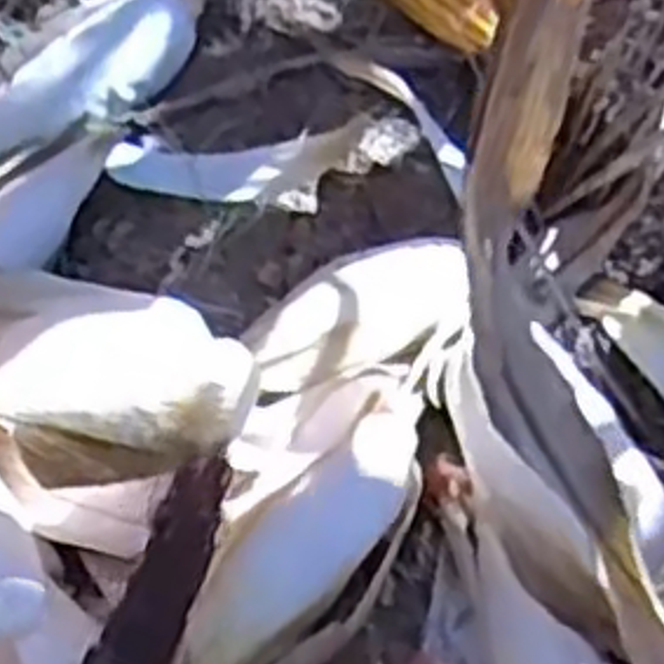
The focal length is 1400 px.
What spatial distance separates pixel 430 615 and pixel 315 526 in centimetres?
10.4

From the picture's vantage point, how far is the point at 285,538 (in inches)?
26.80

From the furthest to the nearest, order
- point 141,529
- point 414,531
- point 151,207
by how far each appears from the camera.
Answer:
point 151,207 → point 414,531 → point 141,529

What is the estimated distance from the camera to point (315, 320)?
0.770 meters

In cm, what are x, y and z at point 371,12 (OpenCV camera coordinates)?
(2.4, -20.1, 89.7)

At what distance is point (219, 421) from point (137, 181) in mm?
251

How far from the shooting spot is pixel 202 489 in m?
0.293

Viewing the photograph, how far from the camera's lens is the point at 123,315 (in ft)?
2.288

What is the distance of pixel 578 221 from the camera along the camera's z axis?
85.3cm

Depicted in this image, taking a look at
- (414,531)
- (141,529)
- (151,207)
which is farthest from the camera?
(151,207)

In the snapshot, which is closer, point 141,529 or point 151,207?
point 141,529

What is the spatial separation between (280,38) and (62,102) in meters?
0.150

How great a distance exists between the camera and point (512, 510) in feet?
2.375

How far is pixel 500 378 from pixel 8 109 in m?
0.427

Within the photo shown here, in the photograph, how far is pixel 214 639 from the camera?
2.124 feet

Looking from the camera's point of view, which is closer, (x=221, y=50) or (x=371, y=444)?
(x=371, y=444)

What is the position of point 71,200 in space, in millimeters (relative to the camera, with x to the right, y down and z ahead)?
(-157, -79, 834)

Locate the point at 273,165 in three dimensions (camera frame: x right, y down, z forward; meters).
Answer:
(-0.035, -0.098, 0.826)

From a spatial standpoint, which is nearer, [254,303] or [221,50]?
[254,303]

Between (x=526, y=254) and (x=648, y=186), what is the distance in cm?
7.9

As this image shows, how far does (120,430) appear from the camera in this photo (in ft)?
1.998

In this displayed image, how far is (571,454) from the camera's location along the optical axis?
0.587 m

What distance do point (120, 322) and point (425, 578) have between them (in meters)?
0.219
